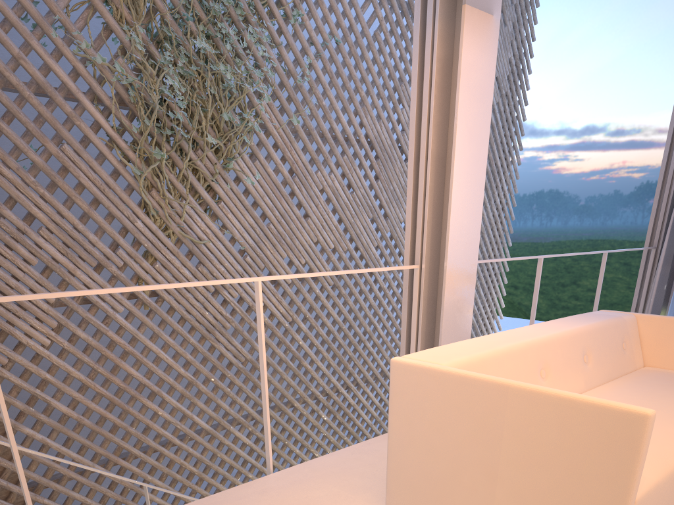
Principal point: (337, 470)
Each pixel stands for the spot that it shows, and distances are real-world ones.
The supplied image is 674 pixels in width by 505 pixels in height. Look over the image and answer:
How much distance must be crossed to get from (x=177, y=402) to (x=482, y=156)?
187 cm

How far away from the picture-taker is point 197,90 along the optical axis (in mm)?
2397

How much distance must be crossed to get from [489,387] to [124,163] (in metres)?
2.19

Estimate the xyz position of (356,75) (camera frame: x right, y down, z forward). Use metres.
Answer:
(0.11, -2.27, 3.12)

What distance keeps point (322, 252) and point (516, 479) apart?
9.25ft

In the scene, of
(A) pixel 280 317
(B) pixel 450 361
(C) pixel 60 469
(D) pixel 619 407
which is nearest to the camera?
(D) pixel 619 407

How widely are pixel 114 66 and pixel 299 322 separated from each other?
149 centimetres

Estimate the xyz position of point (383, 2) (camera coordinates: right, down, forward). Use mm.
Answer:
(270, -2718, 3148)

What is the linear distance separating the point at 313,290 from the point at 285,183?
1.98 ft

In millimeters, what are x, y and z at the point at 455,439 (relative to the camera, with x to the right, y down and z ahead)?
(224, -58, 1026)

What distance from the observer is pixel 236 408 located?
15.7 feet

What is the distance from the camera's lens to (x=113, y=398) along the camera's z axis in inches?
99.6

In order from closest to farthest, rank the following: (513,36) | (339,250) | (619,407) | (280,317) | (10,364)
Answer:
(619,407) → (10,364) → (280,317) → (339,250) → (513,36)

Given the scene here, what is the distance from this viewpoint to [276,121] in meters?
2.80

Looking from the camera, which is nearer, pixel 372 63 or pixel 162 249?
pixel 162 249

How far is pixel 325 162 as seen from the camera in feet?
10.5

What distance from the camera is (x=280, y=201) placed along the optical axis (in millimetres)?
2961

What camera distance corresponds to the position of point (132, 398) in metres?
2.67

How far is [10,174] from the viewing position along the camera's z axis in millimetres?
1996

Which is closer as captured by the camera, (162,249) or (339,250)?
(162,249)

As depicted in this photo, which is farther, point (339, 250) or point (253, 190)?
point (339, 250)

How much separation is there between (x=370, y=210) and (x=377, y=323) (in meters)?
0.74

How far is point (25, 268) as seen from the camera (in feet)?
6.93
